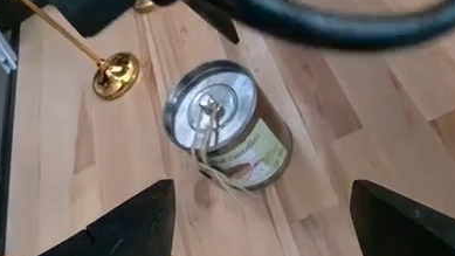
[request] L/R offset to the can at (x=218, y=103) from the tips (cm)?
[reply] Left: 2.2 cm.
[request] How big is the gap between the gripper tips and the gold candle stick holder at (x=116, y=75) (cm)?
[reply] About 39.3 cm.
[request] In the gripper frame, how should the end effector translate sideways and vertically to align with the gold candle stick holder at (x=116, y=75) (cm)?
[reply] Left: 15.5 cm and down: 4.6 cm.
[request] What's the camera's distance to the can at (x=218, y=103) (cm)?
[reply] About 27.1 cm.
